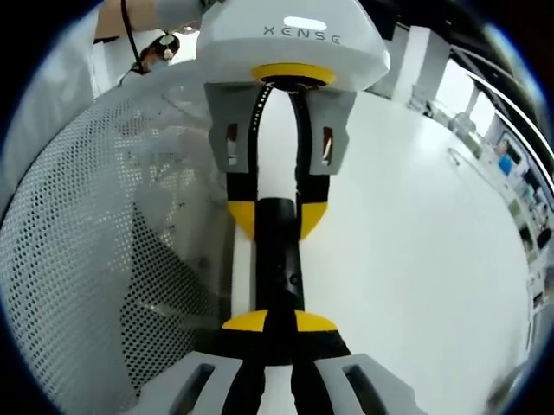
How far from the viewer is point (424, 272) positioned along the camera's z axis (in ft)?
0.527

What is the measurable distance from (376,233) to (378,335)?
113mm

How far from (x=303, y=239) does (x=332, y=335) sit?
9.9 centimetres

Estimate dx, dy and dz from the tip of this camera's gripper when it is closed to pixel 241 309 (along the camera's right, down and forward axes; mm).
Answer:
(-41, 15, 9)

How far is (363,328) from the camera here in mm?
131

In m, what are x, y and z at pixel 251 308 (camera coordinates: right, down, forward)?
(-0.021, 0.070, 0.139)

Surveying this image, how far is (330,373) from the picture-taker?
0.045 meters

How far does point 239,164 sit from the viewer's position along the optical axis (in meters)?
0.116

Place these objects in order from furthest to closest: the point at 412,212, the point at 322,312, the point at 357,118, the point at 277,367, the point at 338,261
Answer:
the point at 357,118 > the point at 412,212 > the point at 338,261 > the point at 322,312 > the point at 277,367

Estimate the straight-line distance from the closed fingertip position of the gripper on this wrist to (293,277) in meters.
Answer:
0.017

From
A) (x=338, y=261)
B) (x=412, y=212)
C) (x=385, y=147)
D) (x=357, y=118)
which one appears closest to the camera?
(x=338, y=261)

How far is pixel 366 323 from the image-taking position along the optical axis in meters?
0.133

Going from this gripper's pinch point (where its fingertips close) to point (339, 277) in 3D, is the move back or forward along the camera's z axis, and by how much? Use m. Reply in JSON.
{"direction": "forward", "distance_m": 0.030}

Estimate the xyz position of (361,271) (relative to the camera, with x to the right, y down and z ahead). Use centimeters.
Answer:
(8.2, 4.7, 16.2)

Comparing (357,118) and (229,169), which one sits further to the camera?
(357,118)

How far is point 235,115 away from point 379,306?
0.639 feet

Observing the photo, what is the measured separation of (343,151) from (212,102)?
90 mm

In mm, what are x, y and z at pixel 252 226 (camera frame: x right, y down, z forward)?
(-21, 3, 151)

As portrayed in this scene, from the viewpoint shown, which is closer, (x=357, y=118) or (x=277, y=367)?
(x=277, y=367)

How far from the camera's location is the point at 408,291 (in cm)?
14.9

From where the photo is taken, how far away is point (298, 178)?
0.133 metres

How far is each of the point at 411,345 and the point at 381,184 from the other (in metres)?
0.216

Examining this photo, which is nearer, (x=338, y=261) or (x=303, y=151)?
(x=303, y=151)

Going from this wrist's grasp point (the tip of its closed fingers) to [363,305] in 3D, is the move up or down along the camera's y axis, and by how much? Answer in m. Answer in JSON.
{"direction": "down", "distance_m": 0.020}

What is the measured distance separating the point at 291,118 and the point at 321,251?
0.279 metres

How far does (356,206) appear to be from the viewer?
20.7 centimetres

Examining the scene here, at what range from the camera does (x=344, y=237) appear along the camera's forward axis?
182 millimetres
